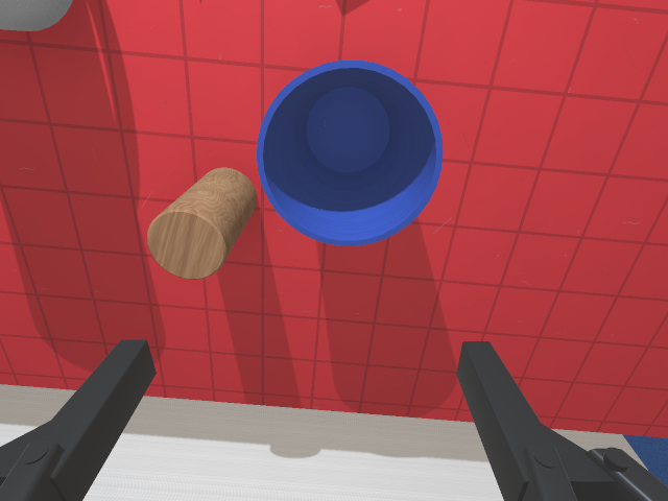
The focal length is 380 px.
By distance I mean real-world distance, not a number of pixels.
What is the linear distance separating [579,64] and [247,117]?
0.21m

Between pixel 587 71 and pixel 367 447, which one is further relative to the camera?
pixel 367 447

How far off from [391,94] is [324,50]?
65mm

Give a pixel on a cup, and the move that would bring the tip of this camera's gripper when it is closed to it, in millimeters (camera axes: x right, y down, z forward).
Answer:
(350, 152), offset (20, -99, 131)

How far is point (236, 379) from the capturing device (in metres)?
0.35

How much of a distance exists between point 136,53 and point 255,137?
8.4 cm

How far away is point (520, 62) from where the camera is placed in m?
0.23

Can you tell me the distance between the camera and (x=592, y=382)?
0.34m

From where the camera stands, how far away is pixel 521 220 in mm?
275

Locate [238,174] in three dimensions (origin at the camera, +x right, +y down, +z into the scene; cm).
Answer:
(-6.5, -5.1, 25.7)

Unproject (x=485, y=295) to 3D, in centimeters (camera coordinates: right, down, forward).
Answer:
(12.2, 3.6, 30.5)

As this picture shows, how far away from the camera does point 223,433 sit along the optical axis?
0.47m

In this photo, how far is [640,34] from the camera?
0.22 meters

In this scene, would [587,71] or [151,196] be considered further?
[151,196]

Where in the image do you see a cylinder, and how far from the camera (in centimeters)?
(203,224), 19.4 centimeters

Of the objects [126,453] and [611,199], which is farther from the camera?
[126,453]

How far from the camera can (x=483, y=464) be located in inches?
18.31

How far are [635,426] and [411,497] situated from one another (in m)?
0.24

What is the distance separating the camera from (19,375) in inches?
14.13
